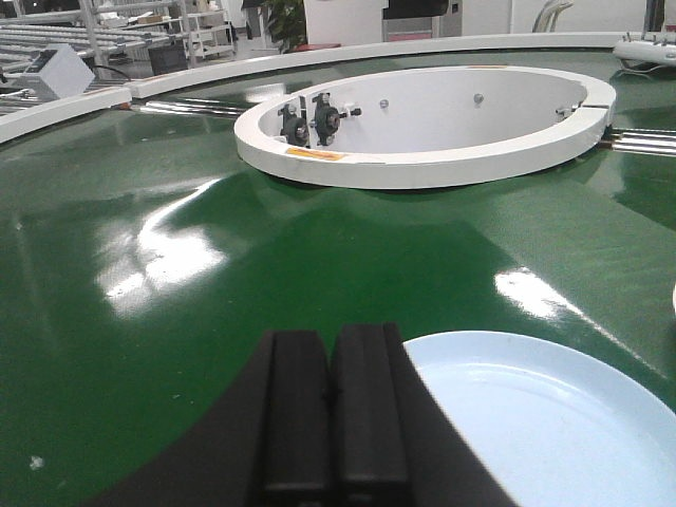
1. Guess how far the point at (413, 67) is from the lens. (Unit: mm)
1393 mm.
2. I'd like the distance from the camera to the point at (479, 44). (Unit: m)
1.520 m.
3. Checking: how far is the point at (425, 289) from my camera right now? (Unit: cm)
42.2 cm.
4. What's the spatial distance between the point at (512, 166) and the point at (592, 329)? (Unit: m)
0.281 m.
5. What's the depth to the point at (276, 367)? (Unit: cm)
10.2 cm.
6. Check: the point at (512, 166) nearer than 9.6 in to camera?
No.
